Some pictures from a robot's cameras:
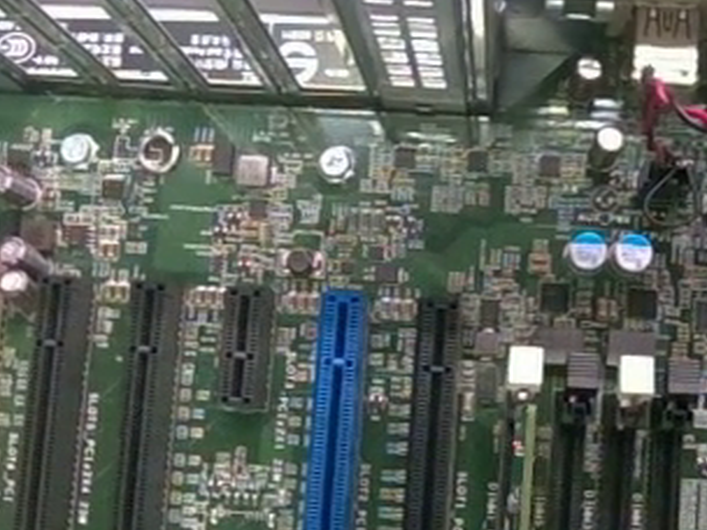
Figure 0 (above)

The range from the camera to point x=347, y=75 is 19.4 centimeters.
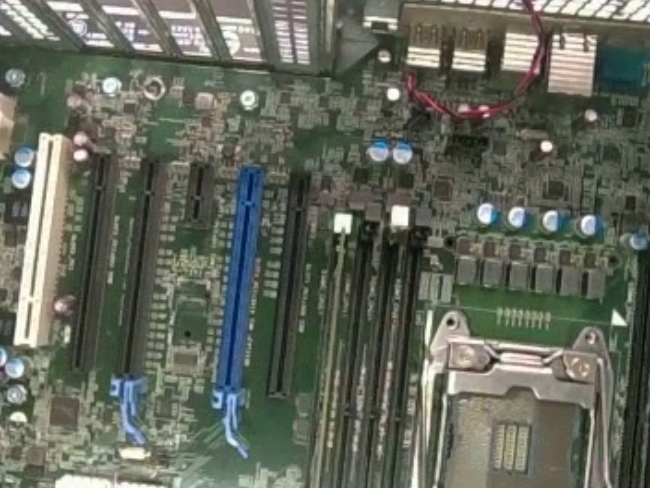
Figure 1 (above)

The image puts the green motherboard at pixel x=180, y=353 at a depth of 30.0 centimeters.
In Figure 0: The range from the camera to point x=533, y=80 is 20.5 centimeters.
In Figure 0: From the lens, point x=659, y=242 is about 19.5 centimeters away.
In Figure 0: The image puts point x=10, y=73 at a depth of 21.4 centimeters.
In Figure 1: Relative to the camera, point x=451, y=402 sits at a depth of 29.7 centimeters.
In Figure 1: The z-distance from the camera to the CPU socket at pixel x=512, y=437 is 29.7 centimeters.
